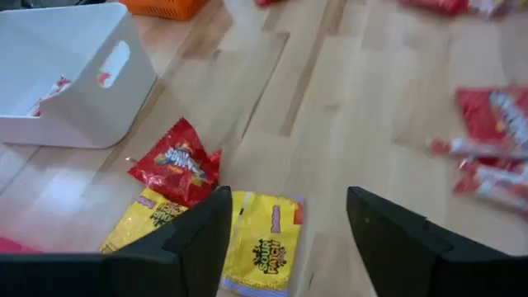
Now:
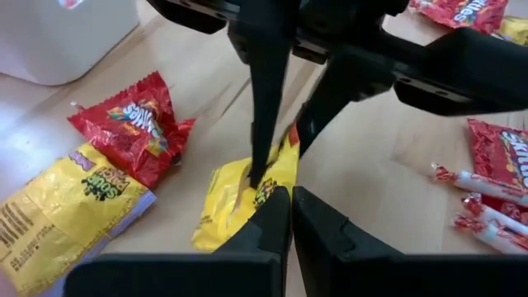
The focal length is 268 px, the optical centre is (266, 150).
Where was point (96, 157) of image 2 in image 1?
[155, 197]
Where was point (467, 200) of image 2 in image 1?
[462, 165]
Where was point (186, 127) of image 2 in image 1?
[216, 158]
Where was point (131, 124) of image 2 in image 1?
[174, 165]
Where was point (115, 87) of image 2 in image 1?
[154, 138]
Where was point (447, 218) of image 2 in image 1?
[448, 183]
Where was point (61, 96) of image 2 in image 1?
[116, 153]
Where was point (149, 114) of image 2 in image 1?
[186, 155]
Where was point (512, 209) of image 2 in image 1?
[506, 163]
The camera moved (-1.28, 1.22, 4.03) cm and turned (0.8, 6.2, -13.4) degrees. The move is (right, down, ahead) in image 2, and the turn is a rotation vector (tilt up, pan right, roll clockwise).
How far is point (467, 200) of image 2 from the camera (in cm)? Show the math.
Same point in image 1: (462, 165)
Lens distortion: small
Corrected for the turn = (462, 165) rotated by (-0.8, -6.2, 13.4) degrees = (413, 206)
Parallax in x = 413 − 467 = -54 px
Pixels from centre = 413 − 266 = 147 px
Depth = (focal length × move right − pixels from centre × move ahead) ÷ parallax = (268 × (-1.28) − 147 × 4.03) ÷ (-54) = (-343.04 − 592.41) ÷ (-54) = -935.45 ÷ (-54) = 17.3 cm
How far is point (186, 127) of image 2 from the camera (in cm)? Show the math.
Same point in image 1: (216, 158)
Lens distortion: small
Corrected for the turn = (216, 158) rotated by (-0.8, -6.2, 13.4) degrees = (185, 146)
Parallax in y = 146 − 127 = 19 px
Pixels from centre = 146 − 150 = -4 px
Depth = (focal length × move down − pixels from centre × move ahead) ÷ parallax = (268 × 1.22 − (-4) × 4.03) ÷ 19 = (326.96 − (-16.12)) ÷ 19 = 343.08 ÷ 19 = 18.1 cm
